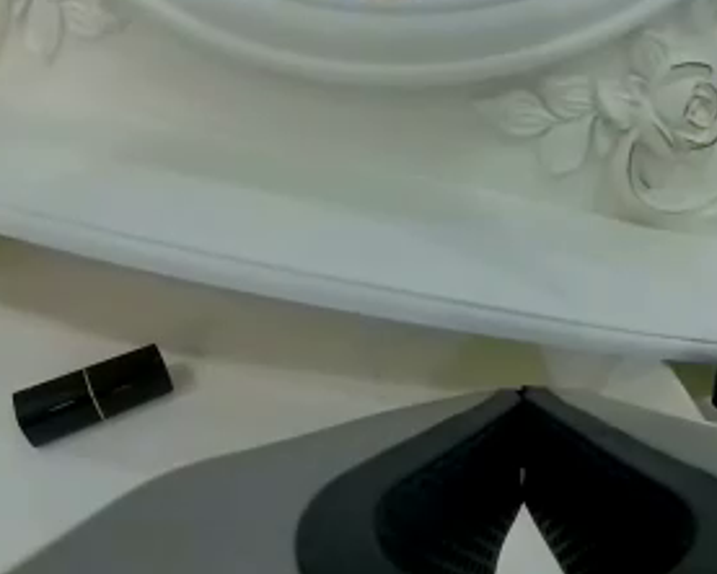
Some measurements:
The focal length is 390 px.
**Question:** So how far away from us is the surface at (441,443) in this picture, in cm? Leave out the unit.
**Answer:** 8.6

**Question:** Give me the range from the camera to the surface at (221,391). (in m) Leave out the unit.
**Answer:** 0.216

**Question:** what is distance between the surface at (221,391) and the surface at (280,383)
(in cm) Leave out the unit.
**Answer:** 3.1

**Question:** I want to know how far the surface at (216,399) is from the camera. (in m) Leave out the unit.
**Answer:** 0.212

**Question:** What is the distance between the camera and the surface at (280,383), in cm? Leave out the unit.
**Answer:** 22.5

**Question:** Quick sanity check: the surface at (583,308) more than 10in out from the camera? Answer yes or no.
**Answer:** No.

